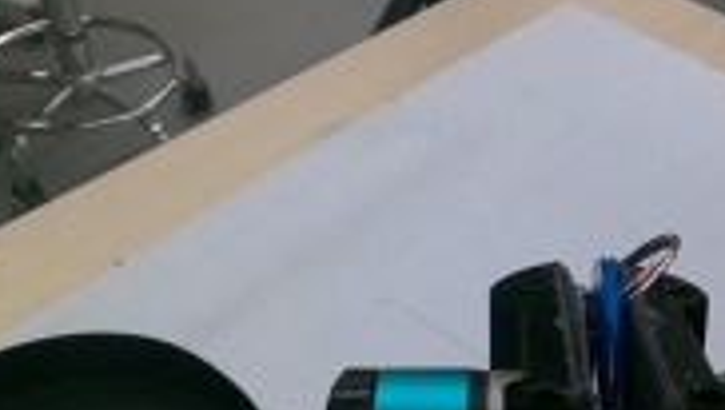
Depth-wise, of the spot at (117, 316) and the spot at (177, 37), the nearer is the spot at (117, 316).
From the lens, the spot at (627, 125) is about 543 mm away.
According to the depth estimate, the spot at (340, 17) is 1926 mm from the camera.
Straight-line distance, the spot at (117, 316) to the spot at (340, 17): 1574 mm.
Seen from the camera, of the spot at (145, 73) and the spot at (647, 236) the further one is the spot at (145, 73).
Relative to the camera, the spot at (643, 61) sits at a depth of 602 mm.
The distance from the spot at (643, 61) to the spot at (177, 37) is 1374 mm.
